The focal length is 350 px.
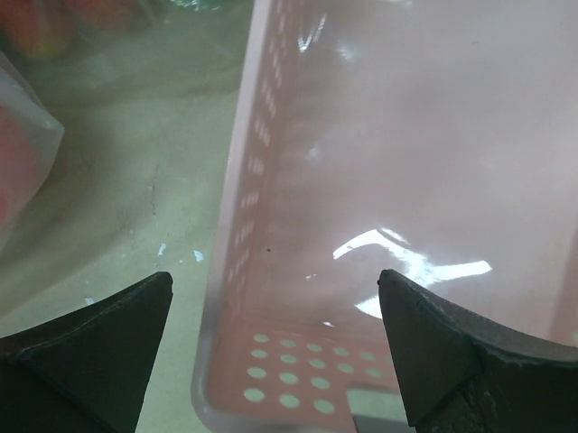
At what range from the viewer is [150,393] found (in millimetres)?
215

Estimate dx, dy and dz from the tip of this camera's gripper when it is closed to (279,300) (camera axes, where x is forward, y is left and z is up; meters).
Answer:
(0.064, 0.000, -0.024)

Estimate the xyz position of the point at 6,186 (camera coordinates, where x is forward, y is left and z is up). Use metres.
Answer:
(0.141, 0.117, 0.014)

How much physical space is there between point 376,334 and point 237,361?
9.3 cm

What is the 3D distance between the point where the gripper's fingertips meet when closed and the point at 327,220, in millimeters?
70

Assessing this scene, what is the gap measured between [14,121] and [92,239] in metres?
0.08

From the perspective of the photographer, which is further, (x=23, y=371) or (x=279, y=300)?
(x=279, y=300)

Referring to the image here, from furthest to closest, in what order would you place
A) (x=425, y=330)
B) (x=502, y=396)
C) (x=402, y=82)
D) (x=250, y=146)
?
(x=402, y=82) → (x=250, y=146) → (x=425, y=330) → (x=502, y=396)

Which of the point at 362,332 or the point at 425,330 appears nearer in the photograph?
the point at 425,330

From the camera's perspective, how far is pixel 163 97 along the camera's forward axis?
0.20 metres

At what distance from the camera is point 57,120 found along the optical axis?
0.20 meters

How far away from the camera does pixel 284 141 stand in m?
0.20

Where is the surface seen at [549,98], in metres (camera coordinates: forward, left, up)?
(0.204, -0.151, 0.071)

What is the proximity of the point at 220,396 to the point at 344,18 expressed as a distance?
0.20 meters

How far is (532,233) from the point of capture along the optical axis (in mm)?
212

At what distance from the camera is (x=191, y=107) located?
19.9 cm

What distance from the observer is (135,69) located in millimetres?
196

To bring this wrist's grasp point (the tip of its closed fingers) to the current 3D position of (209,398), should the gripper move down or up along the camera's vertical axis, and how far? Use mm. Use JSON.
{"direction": "down", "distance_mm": 42}

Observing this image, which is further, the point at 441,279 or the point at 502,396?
the point at 441,279

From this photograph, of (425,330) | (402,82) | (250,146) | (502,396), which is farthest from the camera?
(402,82)

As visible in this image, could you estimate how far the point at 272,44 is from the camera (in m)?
0.14

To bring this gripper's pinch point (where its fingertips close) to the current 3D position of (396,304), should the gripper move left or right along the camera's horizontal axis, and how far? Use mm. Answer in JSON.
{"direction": "right", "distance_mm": 45}

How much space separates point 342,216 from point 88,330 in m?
0.15

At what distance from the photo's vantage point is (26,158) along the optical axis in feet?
0.50

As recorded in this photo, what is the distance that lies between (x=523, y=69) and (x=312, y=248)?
0.16m

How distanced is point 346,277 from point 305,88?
0.370ft

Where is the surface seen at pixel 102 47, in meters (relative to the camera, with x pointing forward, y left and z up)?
(0.194, 0.107, 0.096)
